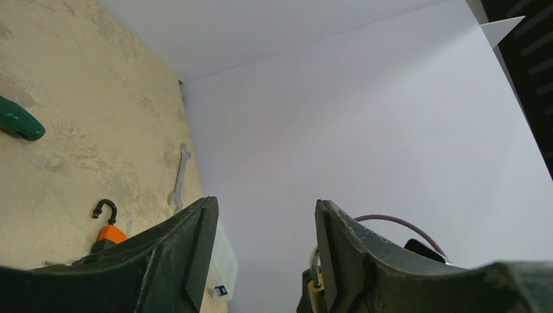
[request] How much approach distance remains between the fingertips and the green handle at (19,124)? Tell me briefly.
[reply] That'd be 14.3 centimeters.
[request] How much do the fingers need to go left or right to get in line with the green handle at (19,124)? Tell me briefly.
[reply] I'd say 26.8 centimeters left.
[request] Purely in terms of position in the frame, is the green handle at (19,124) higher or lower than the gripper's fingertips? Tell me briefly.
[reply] The green handle at (19,124) is higher in the frame.
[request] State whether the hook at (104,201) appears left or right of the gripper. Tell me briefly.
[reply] For the hook at (104,201), it's left.
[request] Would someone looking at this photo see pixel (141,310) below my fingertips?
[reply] Yes.
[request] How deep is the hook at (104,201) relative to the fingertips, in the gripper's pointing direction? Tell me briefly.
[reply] That'd be 14.5 centimeters.
